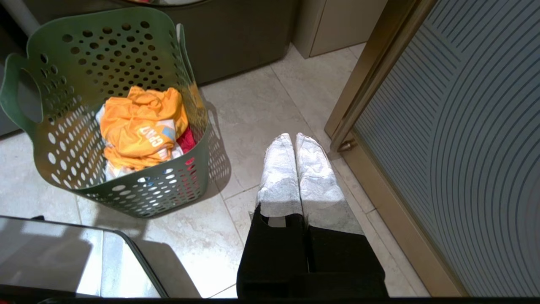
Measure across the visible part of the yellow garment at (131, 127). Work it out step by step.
Physical size ≈ 20.7 cm
Endpoints: (100, 126), (184, 130)
Size in pixels = √((184 - 100)² + (130 - 126)²) = 84 px
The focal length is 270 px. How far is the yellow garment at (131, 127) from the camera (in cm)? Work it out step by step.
Distance from the camera = focal length · physical size / size in pixels = 270 · 20.7 / 84 = 66.5 cm
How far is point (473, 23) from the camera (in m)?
0.386
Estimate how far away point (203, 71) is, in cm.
82.4
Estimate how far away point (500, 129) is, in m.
0.404
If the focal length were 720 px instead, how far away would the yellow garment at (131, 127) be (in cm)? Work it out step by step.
Distance from the camera = focal length · physical size / size in pixels = 720 · 20.7 / 84 = 177.4 cm
